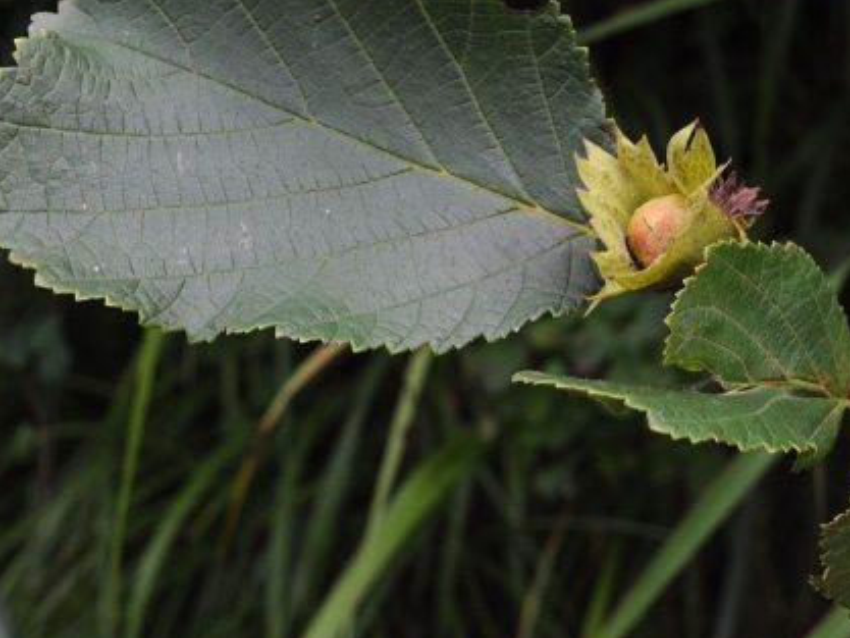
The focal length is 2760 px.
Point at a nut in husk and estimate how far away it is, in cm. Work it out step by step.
Position in the image: (659, 208)
Edges: (594, 233), (755, 188)
Apparent size = √((755 - 594)² + (233 - 188)²) = 167 px
Real size ≈ 3.0 cm
Distance = focal length · real size / apparent size = 2760 · 3.0 / 167 = 49.6 cm
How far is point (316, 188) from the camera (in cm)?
49.8
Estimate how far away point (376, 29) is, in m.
0.498
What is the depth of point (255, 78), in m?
0.503
